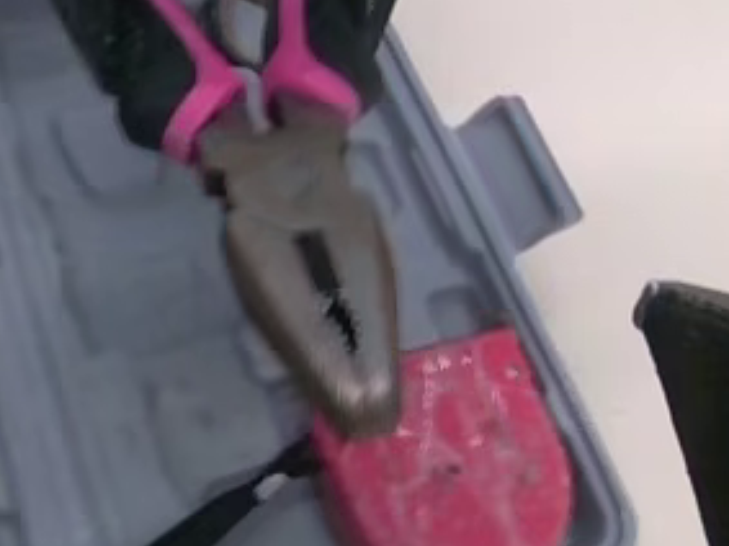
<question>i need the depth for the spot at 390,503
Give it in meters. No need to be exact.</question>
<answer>Approx. 0.23 m.</answer>
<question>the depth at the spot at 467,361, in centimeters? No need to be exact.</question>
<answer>Approx. 25 cm.</answer>
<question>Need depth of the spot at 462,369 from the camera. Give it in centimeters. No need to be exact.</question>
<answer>Approx. 25 cm.</answer>
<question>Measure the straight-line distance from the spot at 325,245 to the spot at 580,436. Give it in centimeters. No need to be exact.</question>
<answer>Approx. 12 cm.</answer>
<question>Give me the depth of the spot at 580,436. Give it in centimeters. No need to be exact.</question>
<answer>Approx. 26 cm.</answer>
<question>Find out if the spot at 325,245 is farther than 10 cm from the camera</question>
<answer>Yes.</answer>
